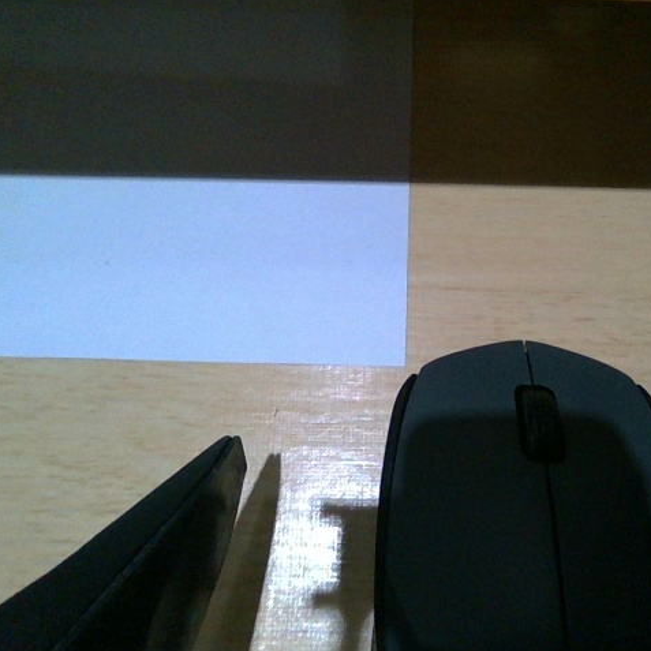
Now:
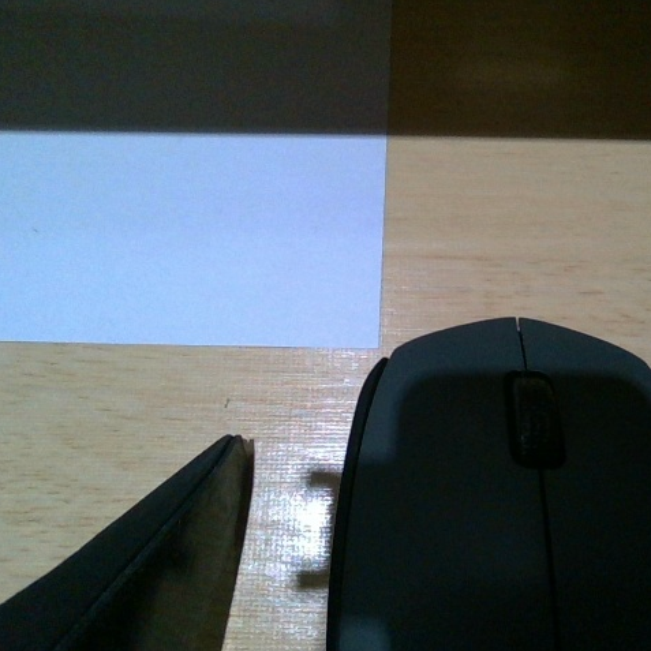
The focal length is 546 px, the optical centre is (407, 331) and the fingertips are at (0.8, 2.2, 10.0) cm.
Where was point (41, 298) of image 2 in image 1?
[113, 321]
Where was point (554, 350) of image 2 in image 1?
[555, 369]
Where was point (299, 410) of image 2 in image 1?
[338, 418]
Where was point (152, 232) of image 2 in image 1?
[208, 265]
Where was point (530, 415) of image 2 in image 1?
[537, 420]
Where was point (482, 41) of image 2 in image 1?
[490, 101]
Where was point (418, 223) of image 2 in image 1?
[437, 259]
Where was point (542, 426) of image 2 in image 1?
[547, 429]
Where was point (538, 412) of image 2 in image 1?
[543, 418]
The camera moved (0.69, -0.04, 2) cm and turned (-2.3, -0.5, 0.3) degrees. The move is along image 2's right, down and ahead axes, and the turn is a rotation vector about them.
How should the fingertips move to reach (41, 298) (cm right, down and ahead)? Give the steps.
Match in image 1: (113, 321)
Lens distortion: small
Corrected for the turn = (113, 321) rotated by (2.3, 0.5, -0.3) degrees = (119, 301)
Parallax in x = 119 − 41 = 78 px
Pixels from centre = 119 − 407 = -288 px
Depth = (focal length × move right − pixels from centre × move ahead) / parallax = (546 × 0.69 − (-288) × 2) / 78 = (376.74 − (-576)) / 78 = 952.74 / 78 = 12.2 cm
Right of the camera = (x − centre x) × depth / focal length = (41 − 407) × 12.2 / 546 = -8.2 cm
Down from the camera = (y − centre y) × depth / focal length = (298 − 331) × 12.2 / 546 = -0.7 cm
Offset = (right, down, depth) − fingertips = (-8.2, -0.7, 12.2) − (0.8, 2.2, 10.0) = (-9.0, -2.9, 2.2) cm
If I closed now, would that point be between the fingertips? no
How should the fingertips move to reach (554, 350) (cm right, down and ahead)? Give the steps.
Match in image 1: (555, 369)
Lens distortion: small
Corrected for the turn = (555, 369) rotated by (2.3, 0.5, -0.3) degrees = (560, 346)
Parallax in x = 560 − 554 = 6 px, too small to triangulate
Depth ≈ 9.8 cm
Right of the camera = (x − centre x) × depth / focal length = (554 − 407) × 9.8 / 546 = 2.6 cm
Down from the camera = (y − centre y) × depth / focal length = (350 − 331) × 9.8 / 546 = 0.3 cm
Offset = (right, down, depth) − fingertips = (2.6, 0.3, 9.8) − (0.8, 2.2, 10.0) = (1.8, -1.9, -0.2) cm
If I closed now, would that point be between the fingertips? no
